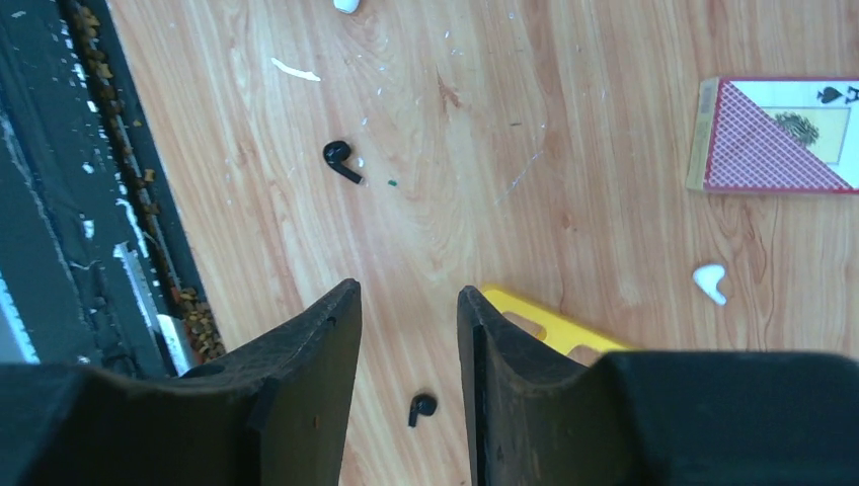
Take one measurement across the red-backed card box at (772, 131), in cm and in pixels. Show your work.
Physical size ~ 6.5 cm
Opposite edges: (772, 193), (773, 78)
Size in the image = sqrt((773 - 772)**2 + (193 - 78)**2) = 115 px
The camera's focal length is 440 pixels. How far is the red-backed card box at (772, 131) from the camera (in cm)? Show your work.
Distance from the camera = focal length * physical size / size in the image = 440 * 6.5 / 115 = 24.9 cm
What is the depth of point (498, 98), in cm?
27.5
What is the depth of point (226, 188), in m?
0.300
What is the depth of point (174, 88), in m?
0.289
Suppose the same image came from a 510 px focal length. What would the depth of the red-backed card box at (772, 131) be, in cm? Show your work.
Distance from the camera = focal length * physical size / size in the image = 510 * 6.5 / 115 = 28.8 cm
